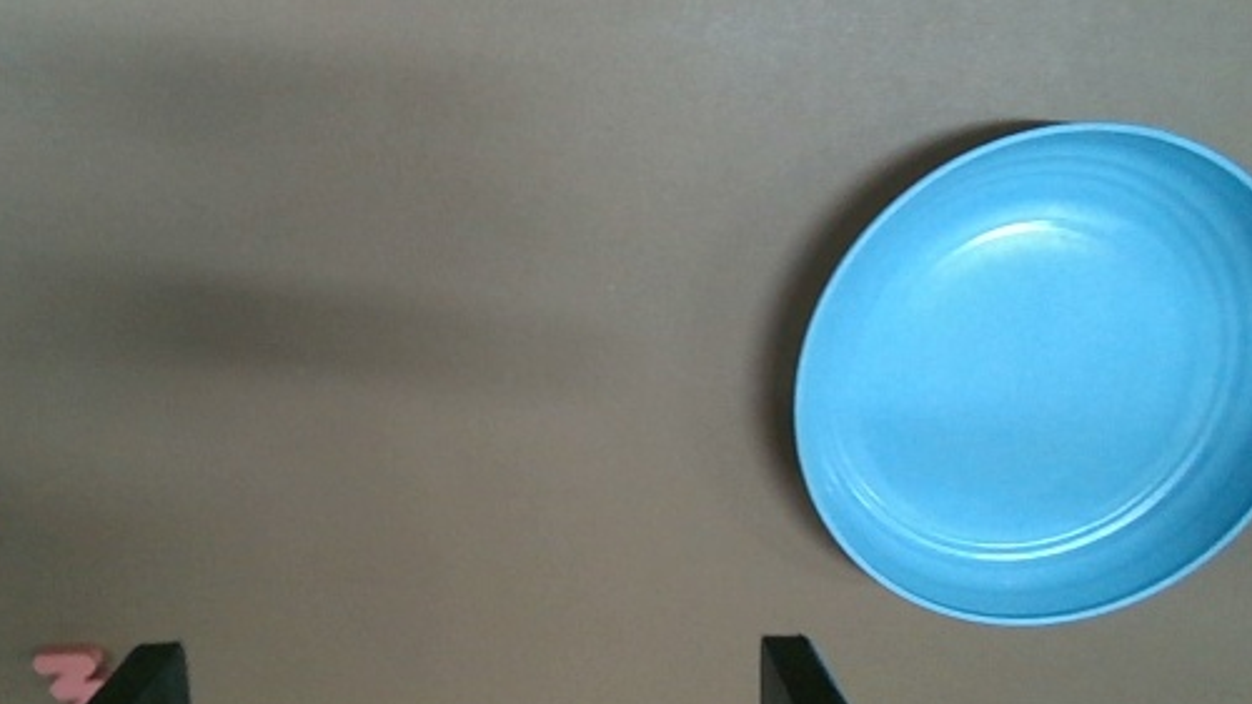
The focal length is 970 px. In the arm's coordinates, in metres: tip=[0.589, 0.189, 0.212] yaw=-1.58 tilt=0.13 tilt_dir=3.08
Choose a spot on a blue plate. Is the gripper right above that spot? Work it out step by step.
Blue plate: at (1067, 346)
Where the gripper would land: (511, 319)
Error right in the image ≈ 0.216 m
Error up in the image ≈ -0.013 m
Image right, in the arm's axes = (cos(yaw), sin(yaw)) = (cos(-1.58), sin(-1.58)) = (-0.009, -1.000)
Image up, in the arm's axes = (-sin(yaw), cos(yaw)) = (1.000, -0.009)
Move = error right × image right + error up × image up = 0.216 × (-0.009, -1.000) + (-0.013) × (1.000, -0.009) = (-0.015, -0.216) m
Target = tip + move = (0.589, 0.189) + (-0.015, -0.216) = (0.574, -0.027) m
Distance to move = √((-0.015)² + (-0.216)²) = 0.217 m
Lined up (within 0.02 m)? 0.217 ≥ 0.02, so no
